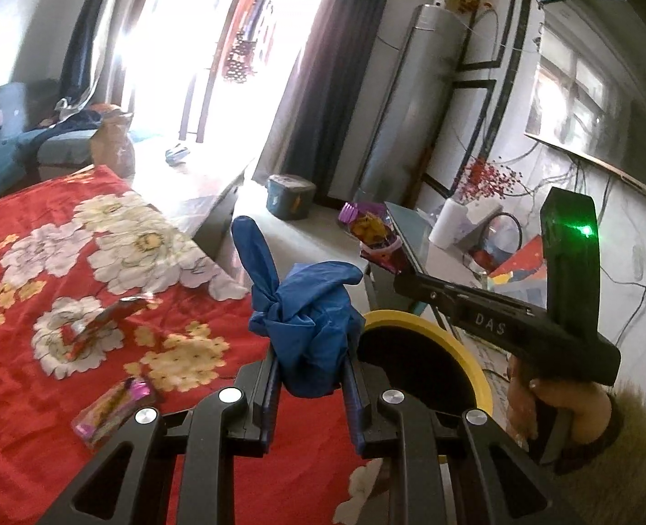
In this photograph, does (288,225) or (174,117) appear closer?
(288,225)

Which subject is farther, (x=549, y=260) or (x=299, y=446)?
(x=299, y=446)

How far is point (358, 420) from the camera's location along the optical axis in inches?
2.71

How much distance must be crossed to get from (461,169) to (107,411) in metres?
1.724

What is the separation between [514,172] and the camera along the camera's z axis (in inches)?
33.27

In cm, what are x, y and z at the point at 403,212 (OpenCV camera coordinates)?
(39.7, -25.0, 132.4)

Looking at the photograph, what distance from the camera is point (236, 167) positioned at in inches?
50.29

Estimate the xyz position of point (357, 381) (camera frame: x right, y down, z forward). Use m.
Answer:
(0.011, 0.038, 0.083)

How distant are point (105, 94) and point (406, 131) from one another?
2.660 meters

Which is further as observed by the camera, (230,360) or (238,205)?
(238,205)

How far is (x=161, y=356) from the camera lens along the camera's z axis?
212 mm

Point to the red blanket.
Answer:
(18, 339)

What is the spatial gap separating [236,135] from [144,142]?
1.314m

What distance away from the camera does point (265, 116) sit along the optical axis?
2485mm

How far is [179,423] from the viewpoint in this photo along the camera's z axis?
6.3cm

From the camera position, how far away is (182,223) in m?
0.695

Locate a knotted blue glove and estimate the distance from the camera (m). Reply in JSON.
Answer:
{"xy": [309, 330], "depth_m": 0.098}

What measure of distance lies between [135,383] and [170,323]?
0.296ft

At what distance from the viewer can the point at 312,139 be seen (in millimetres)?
1894
